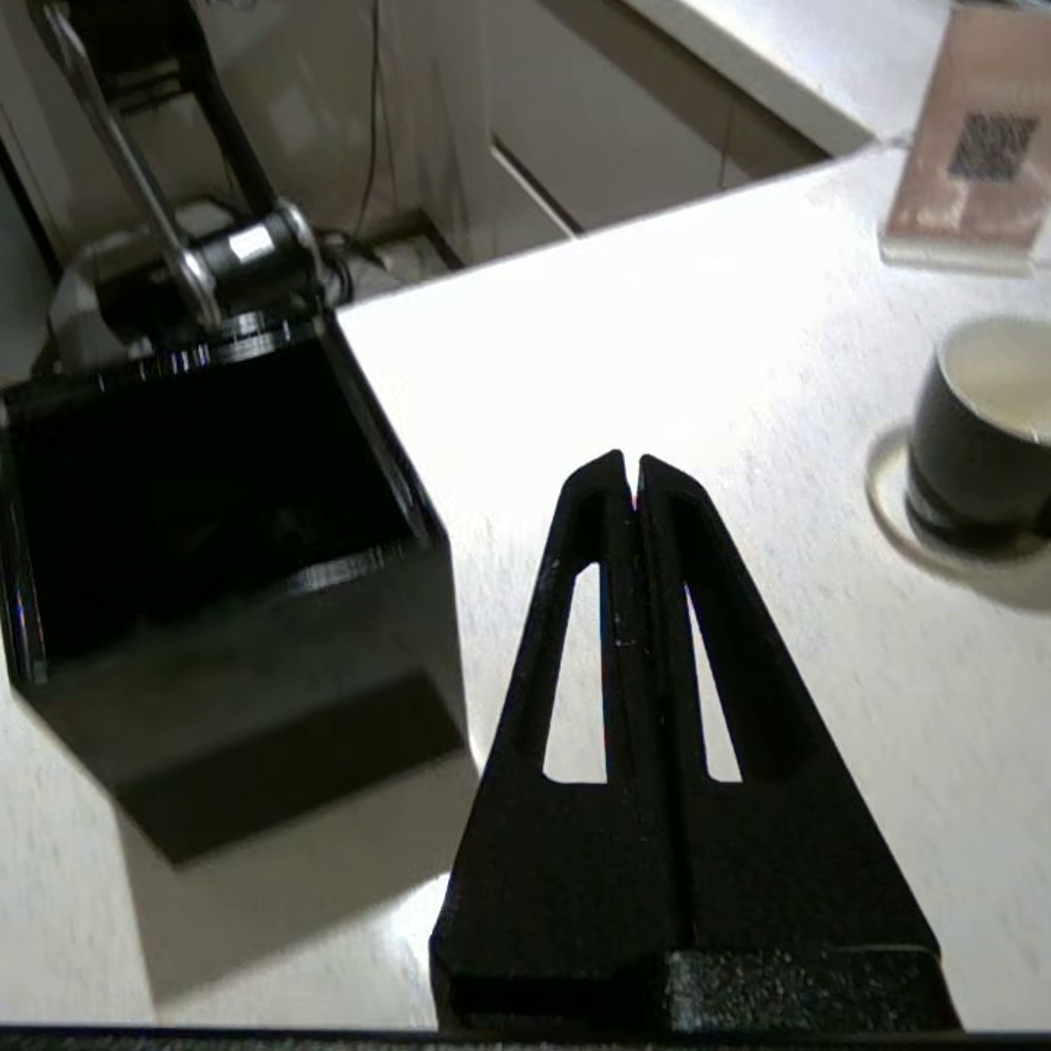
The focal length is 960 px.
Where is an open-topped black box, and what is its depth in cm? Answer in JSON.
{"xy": [253, 717], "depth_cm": 33.0}
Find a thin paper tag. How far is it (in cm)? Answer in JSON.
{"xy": [1025, 60], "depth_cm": 54.1}
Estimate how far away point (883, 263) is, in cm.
62.9
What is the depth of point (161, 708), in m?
0.302
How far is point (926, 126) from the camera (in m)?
0.577
